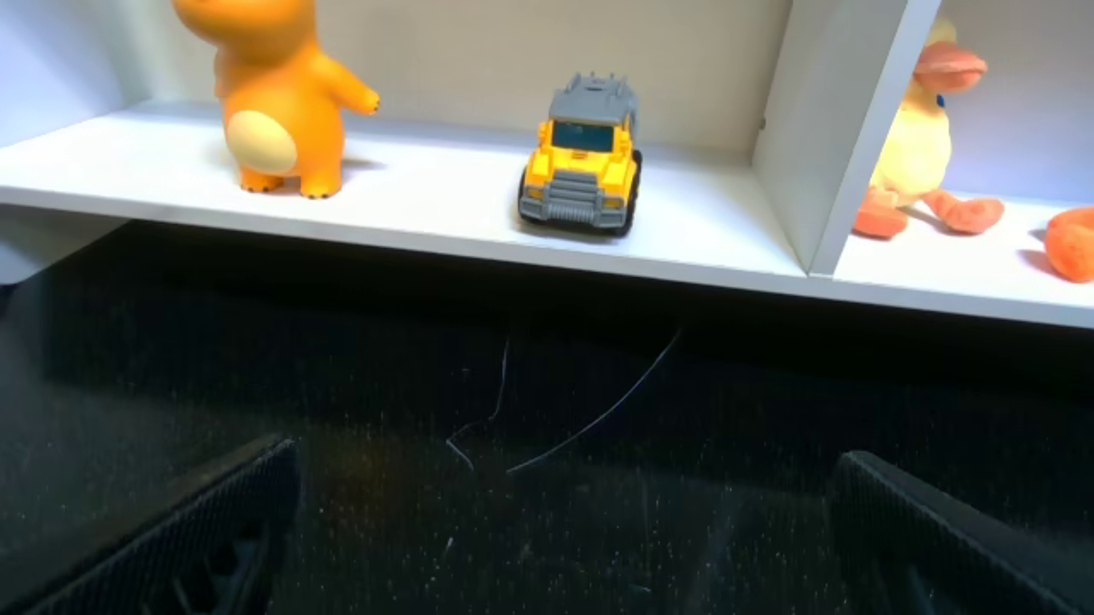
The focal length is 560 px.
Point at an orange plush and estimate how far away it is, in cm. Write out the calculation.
Position in the image: (282, 93)
Opposite edges: (223, 109), (341, 65)
Size in the image = √((341 − 223)² + (109 − 65)²) = 126 px
Physical size ≈ 6.9 cm
Distance from the camera = focal length × physical size ÷ size in the image = 560 × 6.9 ÷ 126 = 30.7 cm
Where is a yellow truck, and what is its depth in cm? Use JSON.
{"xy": [585, 156], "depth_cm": 28.4}
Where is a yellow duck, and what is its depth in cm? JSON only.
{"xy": [915, 144], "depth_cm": 32.2}
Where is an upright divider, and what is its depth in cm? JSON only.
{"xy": [821, 137], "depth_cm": 29.1}
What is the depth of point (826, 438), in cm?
31.4
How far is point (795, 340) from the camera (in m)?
0.388
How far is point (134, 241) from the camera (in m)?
0.470
